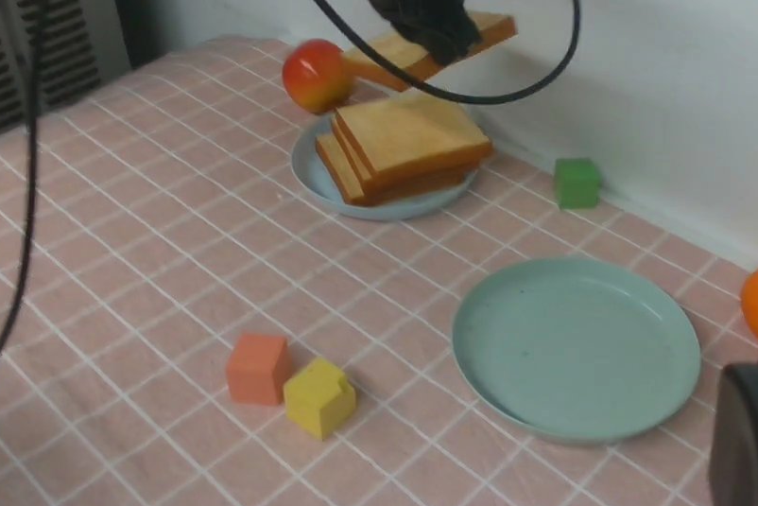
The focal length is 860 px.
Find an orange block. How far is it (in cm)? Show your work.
Position in the image: (258, 363)
Endpoints: (256, 403), (261, 335)
Size in pixels = sqrt((261 - 256)**2 + (403 - 335)**2) = 68 px
Actual size ~ 4.8 cm
Distance from the camera = focal length * actual size / size in pixels = 860 * 4.8 / 68 = 60.7 cm
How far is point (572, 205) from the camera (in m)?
0.806
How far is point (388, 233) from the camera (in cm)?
77.8
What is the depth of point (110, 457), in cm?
58.9
